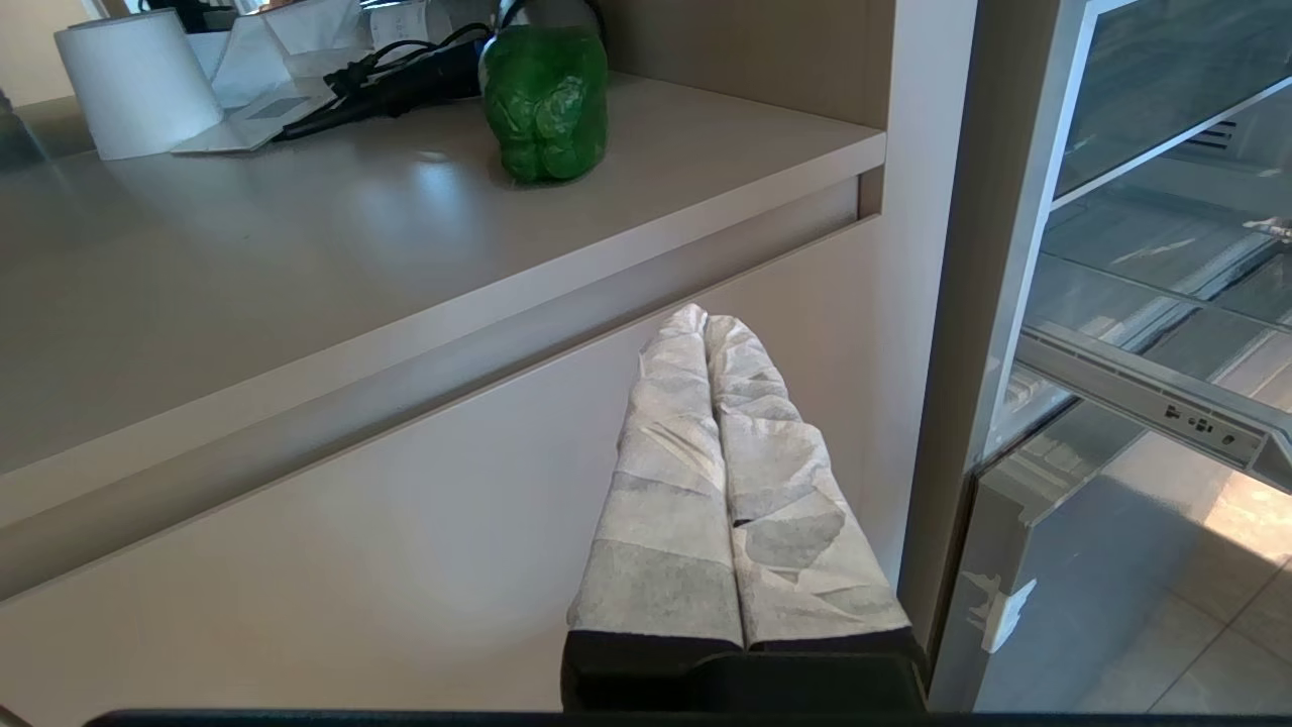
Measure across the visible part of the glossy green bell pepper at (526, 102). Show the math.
Physical size ~ 6.6 cm
Edge pixels: (483, 104), (606, 101)
Size in the image = sqrt((606 - 483)**2 + (104 - 101)**2) = 123 px
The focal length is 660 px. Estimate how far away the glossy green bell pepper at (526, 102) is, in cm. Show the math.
Depth = focal length * physical size / size in the image = 660 * 6.6 / 123 = 35.4 cm
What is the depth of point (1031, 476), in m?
0.583
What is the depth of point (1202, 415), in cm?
47.4
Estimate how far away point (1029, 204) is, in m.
0.454
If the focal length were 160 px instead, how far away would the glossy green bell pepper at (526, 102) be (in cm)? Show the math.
Depth = focal length * physical size / size in the image = 160 * 6.6 / 123 = 8.6 cm
